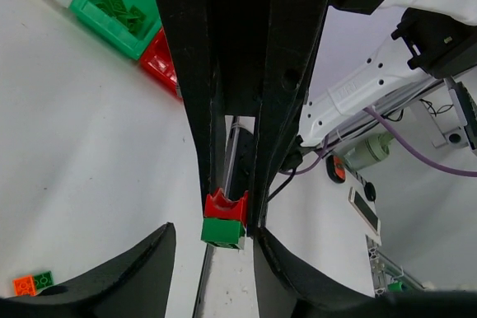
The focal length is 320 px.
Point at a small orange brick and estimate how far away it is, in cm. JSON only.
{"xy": [24, 285], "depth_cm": 30.5}
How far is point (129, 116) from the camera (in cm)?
50.6
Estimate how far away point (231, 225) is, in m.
0.14
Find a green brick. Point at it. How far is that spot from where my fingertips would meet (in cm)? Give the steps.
Where the fingertips would meet: pixel (212, 231), depth ≈ 14.9 cm
Green brick: pixel (220, 232), depth ≈ 13.6 cm
Ahead = object depth − fingertip depth = 13.6 − 14.9 = -1.3 cm
Right of the fingertips ≈ 0.4 cm
Down from the fingertips ≈ -0.1 cm
Total distance = √(ahead² + right² + down²) = √((-1.3)² + 0.4² + (-0.1)²) = 1.4 cm
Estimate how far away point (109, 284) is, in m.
0.08
